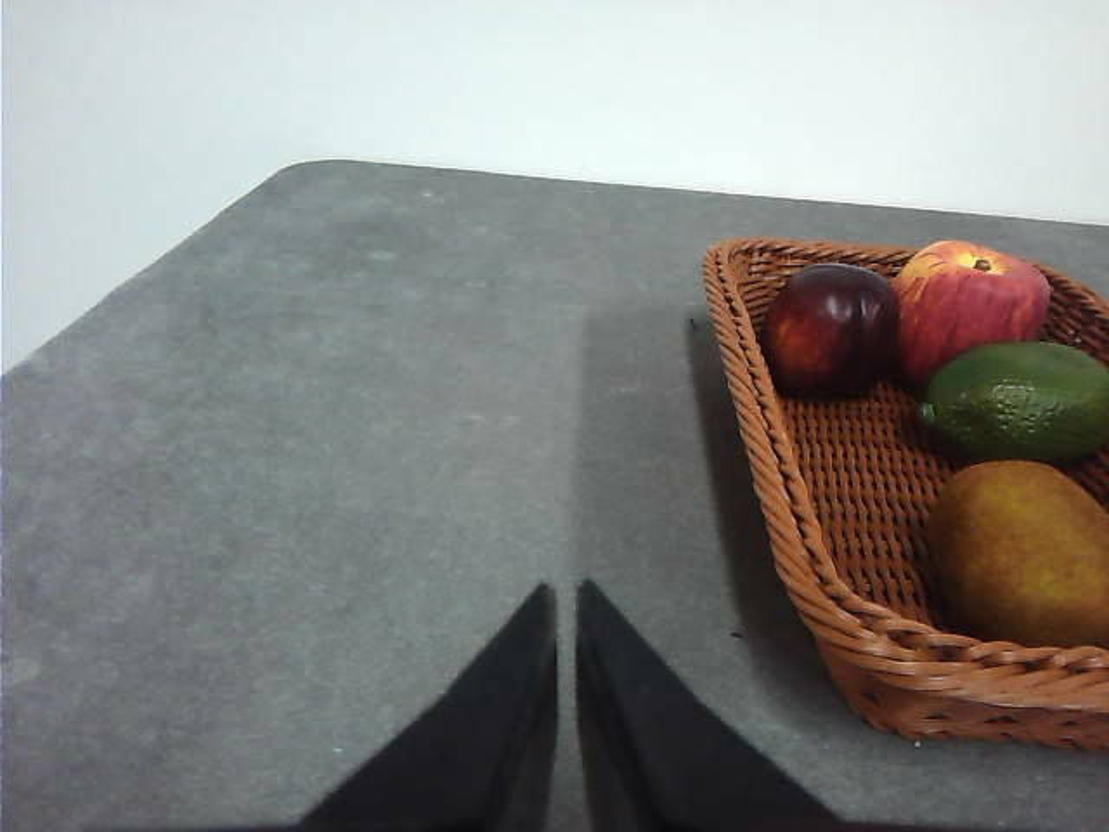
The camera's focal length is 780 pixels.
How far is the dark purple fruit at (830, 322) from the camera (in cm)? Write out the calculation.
Physical span ≈ 6.2 cm
Opposite edges: (830, 264), (830, 396)
Span in pixels = 396 - 264 = 132 px
Distance from the camera = focal length × physical span / span in pixels = 780 × 6.2 / 132 = 36.6 cm
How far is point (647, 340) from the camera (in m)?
0.447
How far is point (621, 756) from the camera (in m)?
0.082
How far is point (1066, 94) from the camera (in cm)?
64.8
